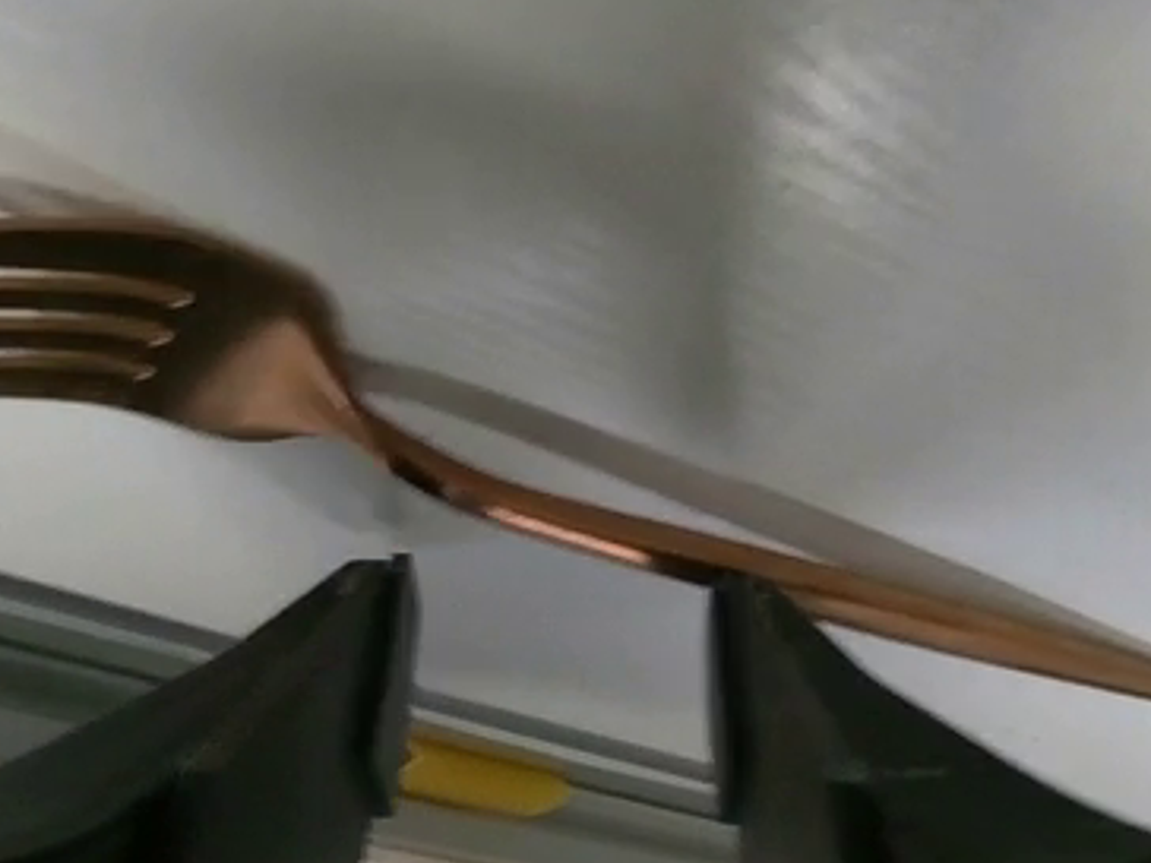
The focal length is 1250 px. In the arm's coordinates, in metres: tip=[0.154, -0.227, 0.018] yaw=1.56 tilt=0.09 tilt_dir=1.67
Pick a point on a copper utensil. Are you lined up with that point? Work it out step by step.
Copper utensil: pixel (134, 314)
Where the gripper would land: (546, 541)
Error right in the picture ≈ -0.039 m
Error up in the picture ≈ 0.041 m
Picture right, in the arm's axes = (cos(yaw), sin(yaw)) = (cos(1.56), sin(1.56)) = (0.011, 1.000)
Picture up, in the arm's axes = (-sin(yaw), cos(yaw)) = (-1.000, 0.011)
Move = error right × picture right + error up × picture up = -0.039 × (0.011, 1.000) + 0.041 × (-1.000, 0.011) = (-0.041, -0.039) m
Goal = tip + move = (0.154, -0.227) + (-0.041, -0.039) = (0.113, -0.266) m
Distance to move = √((-0.041)² + (-0.039)²) = 0.057 m
Lined up (within 0.02 m)? 0.057 ≥ 0.02, so no
